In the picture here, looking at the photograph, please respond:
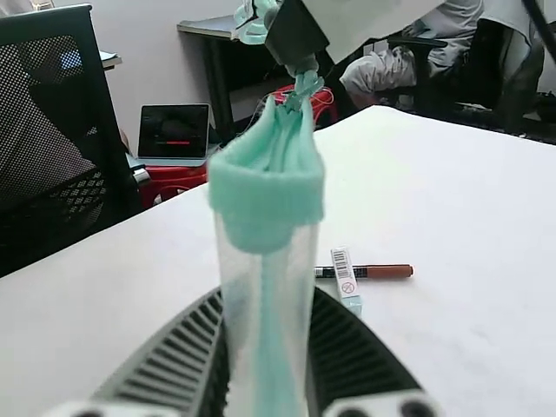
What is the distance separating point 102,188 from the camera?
0.775 meters

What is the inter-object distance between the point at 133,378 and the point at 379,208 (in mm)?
395

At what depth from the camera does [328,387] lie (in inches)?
3.51

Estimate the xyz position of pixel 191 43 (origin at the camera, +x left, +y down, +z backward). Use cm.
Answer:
(52.2, -99.1, -235.8)

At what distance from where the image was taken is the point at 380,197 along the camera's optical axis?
0.466 meters

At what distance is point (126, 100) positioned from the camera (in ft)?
7.361

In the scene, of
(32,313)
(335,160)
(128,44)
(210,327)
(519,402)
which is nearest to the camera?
(210,327)

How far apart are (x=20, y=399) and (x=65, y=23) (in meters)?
0.561

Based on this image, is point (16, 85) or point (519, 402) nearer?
point (519, 402)

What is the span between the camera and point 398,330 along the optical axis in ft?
1.007

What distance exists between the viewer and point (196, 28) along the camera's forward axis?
7.142ft

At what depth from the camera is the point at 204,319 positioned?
0.102 metres

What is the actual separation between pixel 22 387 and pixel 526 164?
578 mm

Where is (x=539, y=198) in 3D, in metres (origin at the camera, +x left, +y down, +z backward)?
(-0.290, -0.012, -0.437)

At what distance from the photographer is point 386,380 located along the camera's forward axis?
0.288 feet

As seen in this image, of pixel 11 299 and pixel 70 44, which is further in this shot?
pixel 70 44

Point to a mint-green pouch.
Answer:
(265, 186)

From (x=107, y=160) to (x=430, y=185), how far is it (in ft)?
1.939
